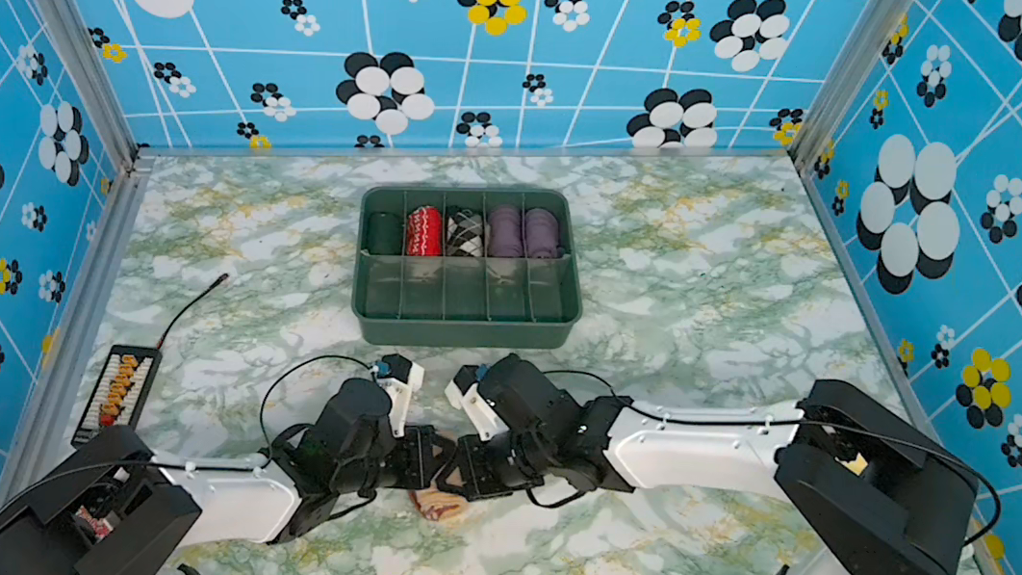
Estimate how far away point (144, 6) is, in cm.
104.7
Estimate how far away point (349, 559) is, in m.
0.820
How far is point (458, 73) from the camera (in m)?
1.155
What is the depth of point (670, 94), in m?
1.177
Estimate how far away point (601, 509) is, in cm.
85.1
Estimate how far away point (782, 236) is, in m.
1.111
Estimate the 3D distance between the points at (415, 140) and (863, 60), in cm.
71.2
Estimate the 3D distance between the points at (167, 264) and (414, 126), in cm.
46.3
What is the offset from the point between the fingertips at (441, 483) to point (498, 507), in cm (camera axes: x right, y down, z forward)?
7.0, 3.0, 0.2
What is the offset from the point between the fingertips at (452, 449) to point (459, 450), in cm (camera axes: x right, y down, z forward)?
0.3, -3.0, -9.4
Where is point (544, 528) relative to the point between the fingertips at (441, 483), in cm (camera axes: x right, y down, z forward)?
12.1, 4.8, -1.4
